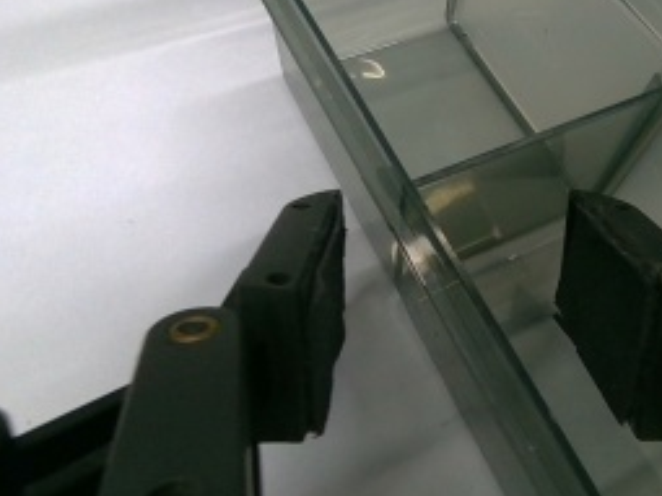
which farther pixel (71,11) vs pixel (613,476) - Pixel (71,11)
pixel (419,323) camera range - 107 millimeters
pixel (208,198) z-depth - 126 millimeters
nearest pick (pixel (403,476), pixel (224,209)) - Pixel (403,476)
